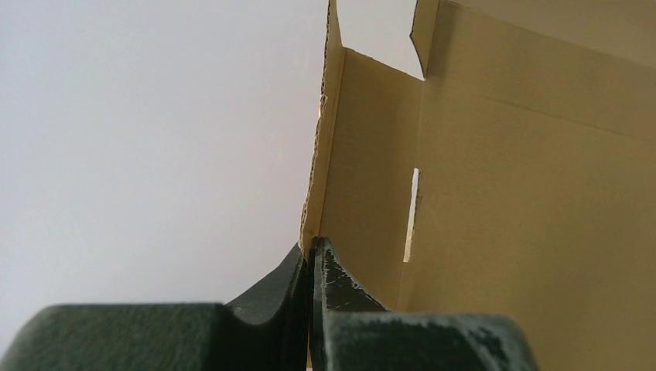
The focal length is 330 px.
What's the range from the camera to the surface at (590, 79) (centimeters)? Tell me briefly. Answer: Roughly 24.0 cm from the viewpoint.
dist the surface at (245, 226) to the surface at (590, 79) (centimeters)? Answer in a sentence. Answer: My estimate is 55.5 cm.
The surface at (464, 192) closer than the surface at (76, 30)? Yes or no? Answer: yes
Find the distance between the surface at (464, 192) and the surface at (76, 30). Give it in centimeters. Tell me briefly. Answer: Around 61.4 cm, point to point.
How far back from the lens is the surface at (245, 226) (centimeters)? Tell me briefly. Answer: Somewhere near 63.7 cm.
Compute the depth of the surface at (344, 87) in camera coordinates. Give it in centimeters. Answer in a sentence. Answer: The depth is 19.4 cm.
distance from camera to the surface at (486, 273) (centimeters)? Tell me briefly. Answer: Roughly 21.8 cm.
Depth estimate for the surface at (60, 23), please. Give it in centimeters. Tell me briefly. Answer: Around 50.1 cm.
